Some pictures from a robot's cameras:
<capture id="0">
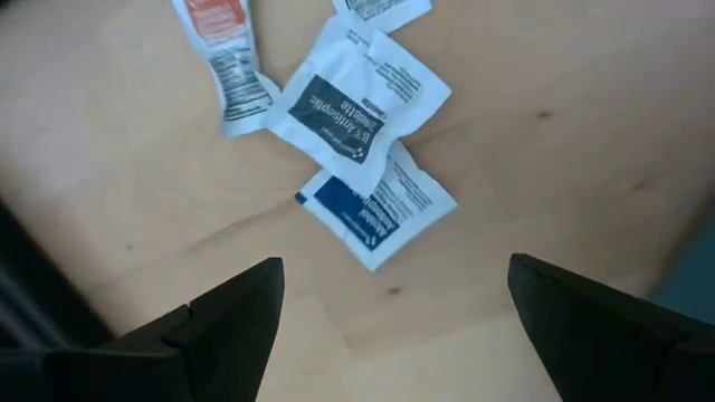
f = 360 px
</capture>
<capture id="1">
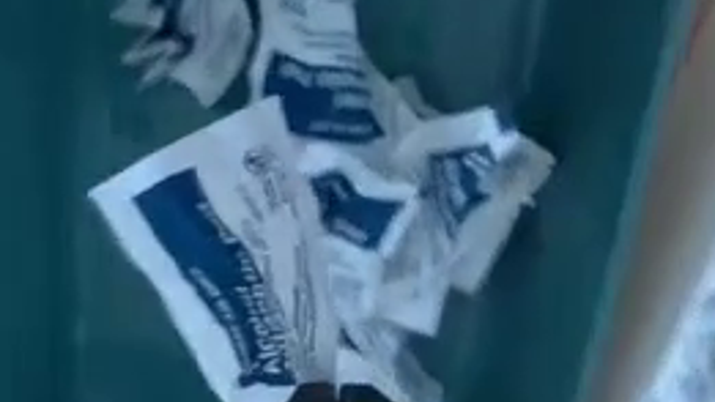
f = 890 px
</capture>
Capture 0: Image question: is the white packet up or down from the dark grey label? down
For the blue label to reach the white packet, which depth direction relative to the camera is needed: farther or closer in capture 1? closer
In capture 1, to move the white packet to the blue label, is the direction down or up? up
